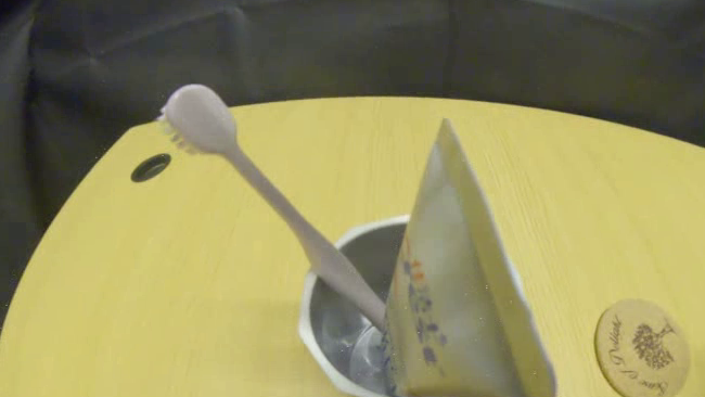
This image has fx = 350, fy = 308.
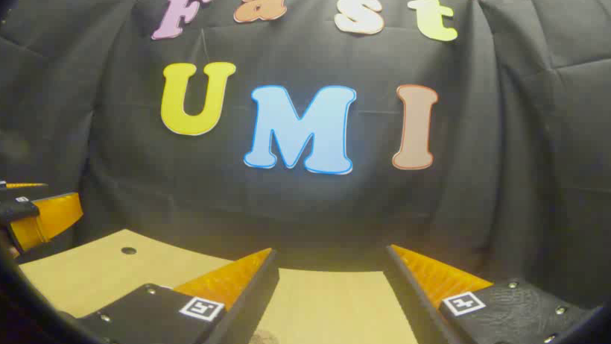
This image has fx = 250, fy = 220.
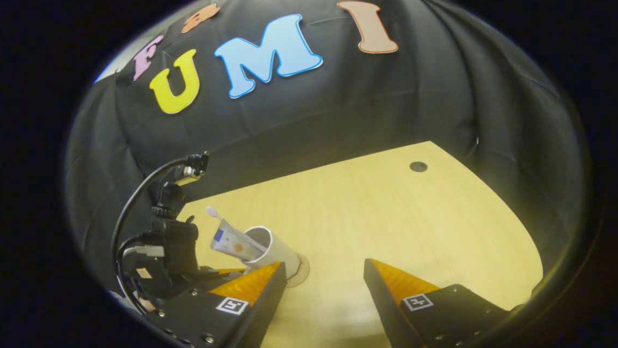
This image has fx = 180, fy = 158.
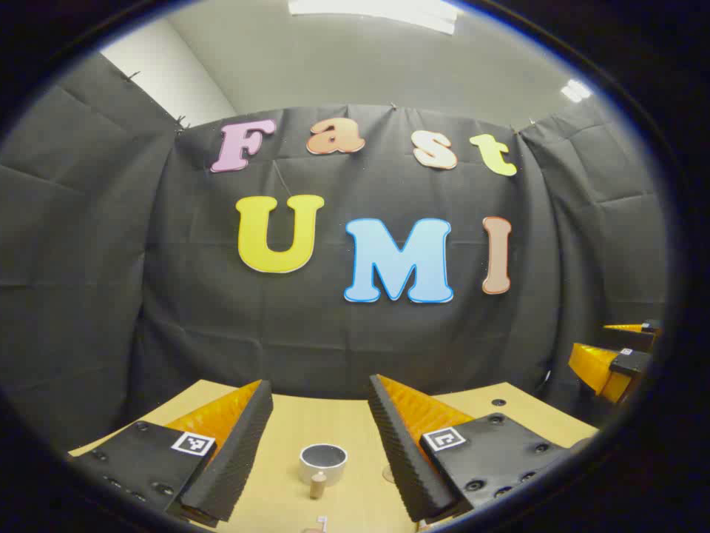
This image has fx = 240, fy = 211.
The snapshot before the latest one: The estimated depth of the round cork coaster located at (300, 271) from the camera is 0.28 m.
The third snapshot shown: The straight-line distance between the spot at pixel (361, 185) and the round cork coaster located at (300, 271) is 0.29 m.
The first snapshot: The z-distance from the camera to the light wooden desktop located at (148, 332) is 0.21 m.
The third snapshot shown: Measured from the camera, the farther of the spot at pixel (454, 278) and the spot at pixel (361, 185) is the spot at pixel (361, 185).
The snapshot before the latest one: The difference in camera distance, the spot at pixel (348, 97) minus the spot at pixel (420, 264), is 0.29 m.
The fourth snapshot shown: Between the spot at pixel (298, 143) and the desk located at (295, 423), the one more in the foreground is the desk located at (295, 423).
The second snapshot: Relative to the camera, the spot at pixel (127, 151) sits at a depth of 0.80 m.
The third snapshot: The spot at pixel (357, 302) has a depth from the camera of 0.20 m.
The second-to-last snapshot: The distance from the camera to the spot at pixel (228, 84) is 0.52 m.
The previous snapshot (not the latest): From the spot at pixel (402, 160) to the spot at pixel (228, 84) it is 0.69 m.
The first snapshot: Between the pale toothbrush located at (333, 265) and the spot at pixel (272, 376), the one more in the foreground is the pale toothbrush located at (333, 265).
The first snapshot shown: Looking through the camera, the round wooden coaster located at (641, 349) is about 0.16 m away.
